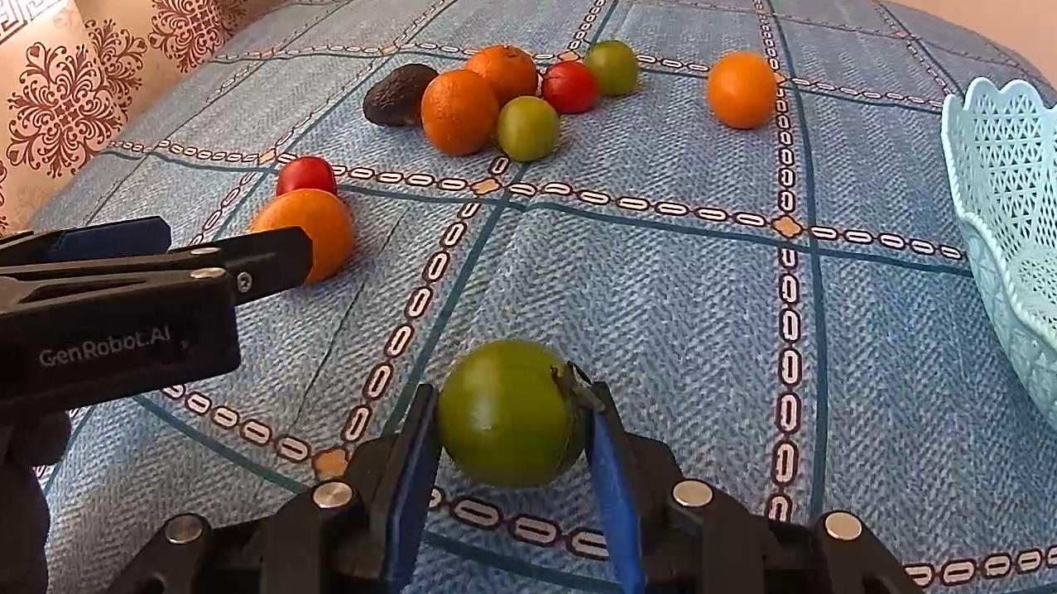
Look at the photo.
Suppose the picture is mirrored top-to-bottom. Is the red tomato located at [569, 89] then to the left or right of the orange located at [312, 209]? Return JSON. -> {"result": "right"}
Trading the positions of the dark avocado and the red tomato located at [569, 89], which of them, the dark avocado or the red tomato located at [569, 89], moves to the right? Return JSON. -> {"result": "the dark avocado"}
